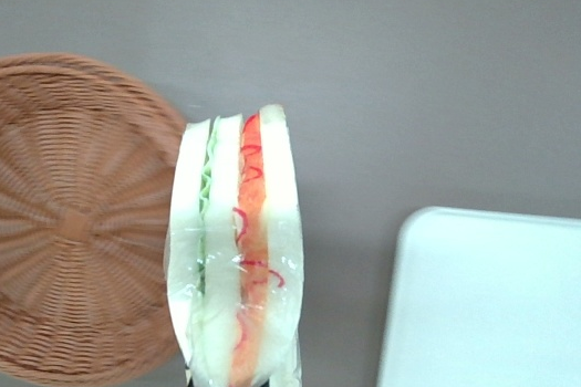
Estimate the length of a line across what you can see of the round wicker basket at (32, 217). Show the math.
Physical size ≈ 28.9 cm
Edges: (38, 383), (49, 55)
Apparent size = √((49 - 38)² + (383 - 55)²) = 328 px
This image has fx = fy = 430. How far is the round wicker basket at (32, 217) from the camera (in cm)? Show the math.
Distance = focal length · physical size / apparent size = 430 · 28.9 / 328 = 37.9 cm
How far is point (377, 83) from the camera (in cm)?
39.7
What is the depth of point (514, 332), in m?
0.44
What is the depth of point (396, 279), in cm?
42.6
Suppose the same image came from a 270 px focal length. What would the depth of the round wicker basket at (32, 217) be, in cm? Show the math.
Distance = focal length · physical size / apparent size = 270 · 28.9 / 328 = 23.8 cm
